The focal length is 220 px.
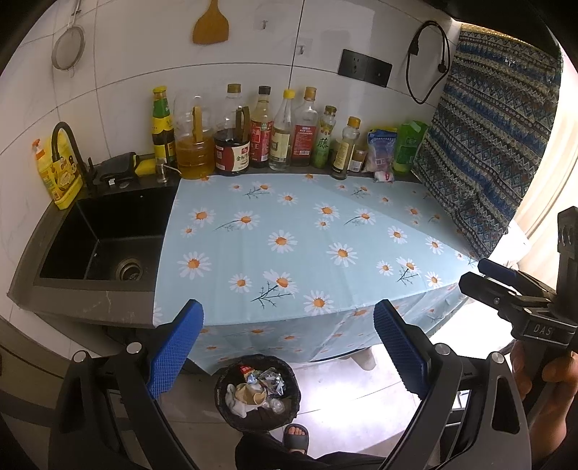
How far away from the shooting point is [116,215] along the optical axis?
0.558 metres

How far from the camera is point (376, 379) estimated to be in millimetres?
1051

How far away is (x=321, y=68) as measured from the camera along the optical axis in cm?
48.9

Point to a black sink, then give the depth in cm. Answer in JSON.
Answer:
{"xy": [105, 235], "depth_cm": 59.6}

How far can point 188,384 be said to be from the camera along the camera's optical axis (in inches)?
34.93

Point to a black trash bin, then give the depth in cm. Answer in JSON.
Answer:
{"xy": [257, 392], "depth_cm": 53.9}

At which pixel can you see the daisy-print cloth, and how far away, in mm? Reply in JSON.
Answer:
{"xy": [296, 239], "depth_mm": 480}

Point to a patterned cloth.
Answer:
(499,145)

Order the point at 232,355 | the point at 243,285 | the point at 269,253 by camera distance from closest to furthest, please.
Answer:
the point at 243,285 → the point at 269,253 → the point at 232,355

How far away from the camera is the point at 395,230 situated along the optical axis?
550 mm

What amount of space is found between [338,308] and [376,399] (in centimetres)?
105.6

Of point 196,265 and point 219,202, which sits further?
point 219,202

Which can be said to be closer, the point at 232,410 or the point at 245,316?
the point at 245,316

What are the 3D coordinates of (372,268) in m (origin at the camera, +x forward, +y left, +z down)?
(0.455, -0.177, 0.057)

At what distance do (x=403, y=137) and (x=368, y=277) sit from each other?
1.804ft

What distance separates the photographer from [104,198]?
50.3 cm

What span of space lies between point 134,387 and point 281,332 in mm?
392

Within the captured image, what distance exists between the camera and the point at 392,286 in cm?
43.0

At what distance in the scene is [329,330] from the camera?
466 millimetres

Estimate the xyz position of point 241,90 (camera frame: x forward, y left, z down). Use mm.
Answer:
(506, 136, -420)

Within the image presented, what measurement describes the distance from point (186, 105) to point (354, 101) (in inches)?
19.46
